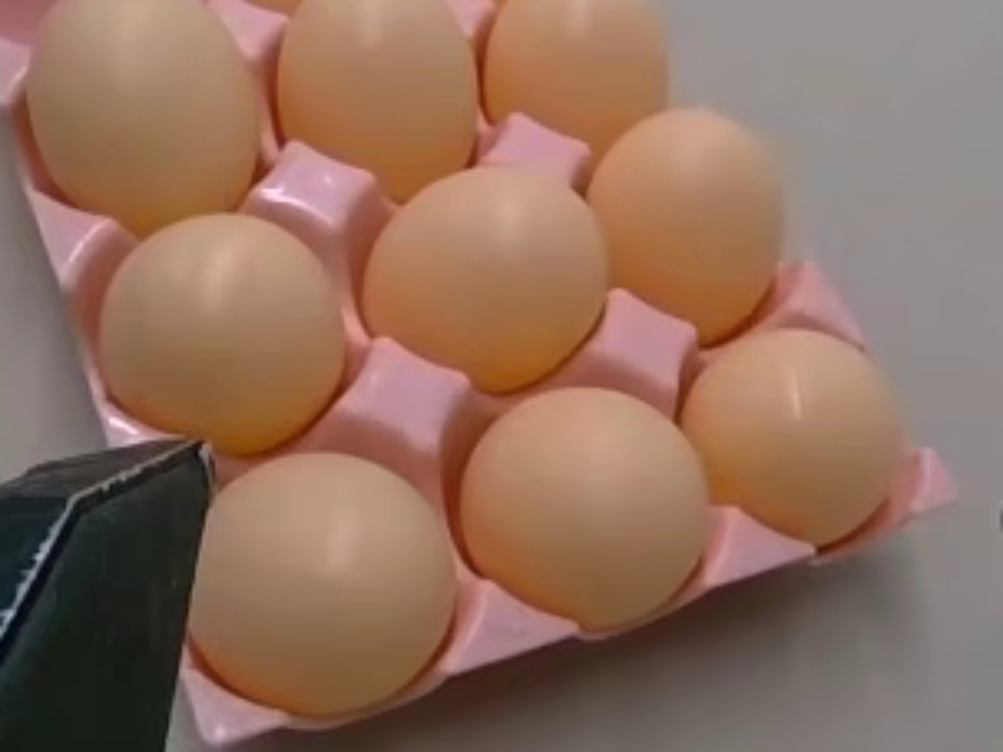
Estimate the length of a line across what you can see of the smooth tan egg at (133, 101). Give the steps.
Actual size ~ 3.8 cm
Endpoints: (33, 132), (245, 67)
Size in pixels = sqrt((245 - 33)**2 + (132 - 67)**2) = 222 px
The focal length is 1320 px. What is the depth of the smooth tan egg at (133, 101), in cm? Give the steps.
Depth = focal length * actual size / size in pixels = 1320 * 3.8 / 222 = 22.6 cm
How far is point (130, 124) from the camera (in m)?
0.23
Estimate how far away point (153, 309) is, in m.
0.20
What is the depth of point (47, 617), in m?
0.07
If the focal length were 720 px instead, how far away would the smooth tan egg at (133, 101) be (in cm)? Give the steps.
Depth = focal length * actual size / size in pixels = 720 * 3.8 / 222 = 12.3 cm
